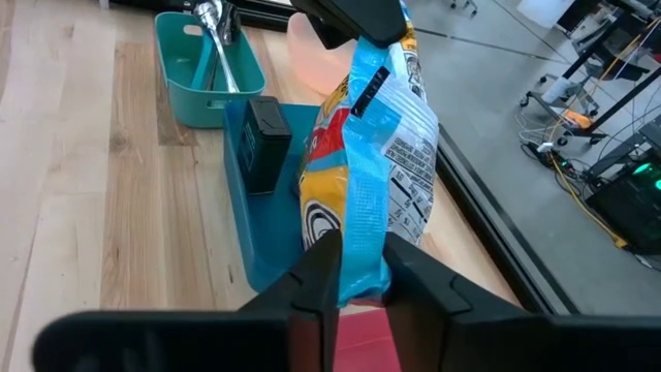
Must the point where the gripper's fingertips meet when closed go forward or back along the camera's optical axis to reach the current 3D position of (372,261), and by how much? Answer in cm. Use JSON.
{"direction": "back", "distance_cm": 1.8}

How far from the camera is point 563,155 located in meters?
2.703

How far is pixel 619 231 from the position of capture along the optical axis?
2.282m

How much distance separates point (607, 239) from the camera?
7.318 ft

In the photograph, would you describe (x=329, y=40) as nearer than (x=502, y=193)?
Yes

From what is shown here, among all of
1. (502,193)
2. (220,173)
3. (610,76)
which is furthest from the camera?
(610,76)

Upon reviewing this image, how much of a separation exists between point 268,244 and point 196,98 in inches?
6.50

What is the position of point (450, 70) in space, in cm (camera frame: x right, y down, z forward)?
(114.4, -113.0, 321.2)

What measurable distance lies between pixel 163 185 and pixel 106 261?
0.086 metres

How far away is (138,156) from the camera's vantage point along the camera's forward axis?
0.330m

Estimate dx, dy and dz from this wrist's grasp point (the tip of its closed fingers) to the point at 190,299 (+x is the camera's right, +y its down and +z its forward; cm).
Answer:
(-12.2, 6.9, 15.5)

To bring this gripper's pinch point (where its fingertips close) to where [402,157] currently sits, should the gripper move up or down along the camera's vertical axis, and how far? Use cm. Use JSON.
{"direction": "up", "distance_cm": 2.8}

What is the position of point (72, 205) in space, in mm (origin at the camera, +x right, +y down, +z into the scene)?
(-216, 14, 278)

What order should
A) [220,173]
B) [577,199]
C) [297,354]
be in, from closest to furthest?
[297,354]
[220,173]
[577,199]

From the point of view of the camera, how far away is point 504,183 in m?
2.243

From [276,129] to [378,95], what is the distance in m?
0.205

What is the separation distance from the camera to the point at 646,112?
2.719 meters

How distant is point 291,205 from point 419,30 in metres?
3.887

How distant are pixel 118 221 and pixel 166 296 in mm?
80

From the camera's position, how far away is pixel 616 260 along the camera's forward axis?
2.097 m

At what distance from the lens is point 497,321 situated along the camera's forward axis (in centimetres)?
4.5

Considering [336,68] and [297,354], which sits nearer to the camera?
[297,354]

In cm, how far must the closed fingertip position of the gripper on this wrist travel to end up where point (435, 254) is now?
30.1

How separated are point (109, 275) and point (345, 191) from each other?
0.244m

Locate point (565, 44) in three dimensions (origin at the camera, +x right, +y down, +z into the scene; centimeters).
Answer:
(320.1, -196.6, 455.7)

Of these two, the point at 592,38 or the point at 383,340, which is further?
the point at 592,38

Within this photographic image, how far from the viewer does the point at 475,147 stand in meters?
2.426
